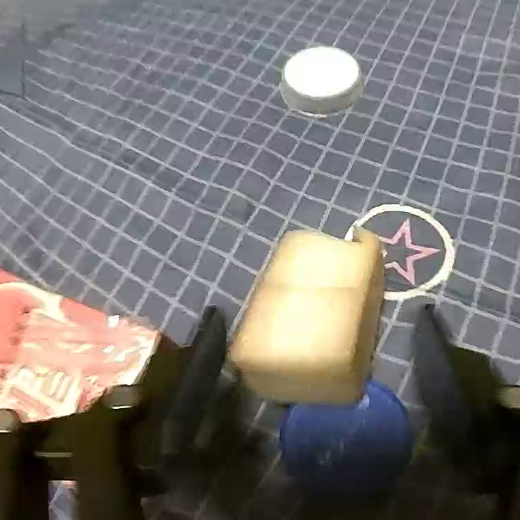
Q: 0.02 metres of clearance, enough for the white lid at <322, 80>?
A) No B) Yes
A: A
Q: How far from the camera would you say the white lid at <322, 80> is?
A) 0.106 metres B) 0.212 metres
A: B
